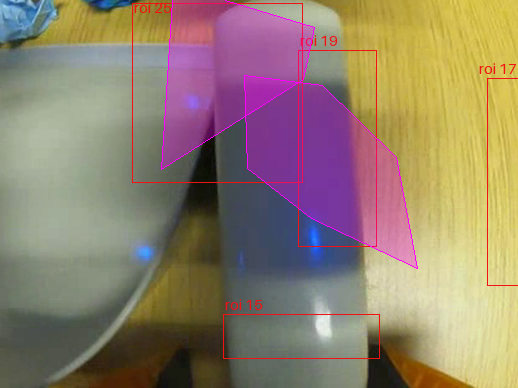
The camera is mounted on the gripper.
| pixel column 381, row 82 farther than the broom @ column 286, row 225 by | 5.7 centimeters |
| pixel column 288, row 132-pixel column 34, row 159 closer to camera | pixel column 288, row 132 |
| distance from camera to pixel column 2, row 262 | 14.8 centimeters |
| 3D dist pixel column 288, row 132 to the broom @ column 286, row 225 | 2.5 centimeters |
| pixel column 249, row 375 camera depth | 9.5 centimeters |
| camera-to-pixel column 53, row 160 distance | 15.4 centimeters |
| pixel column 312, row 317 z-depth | 9.3 centimeters |
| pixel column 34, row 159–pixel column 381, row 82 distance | 14.6 centimeters |
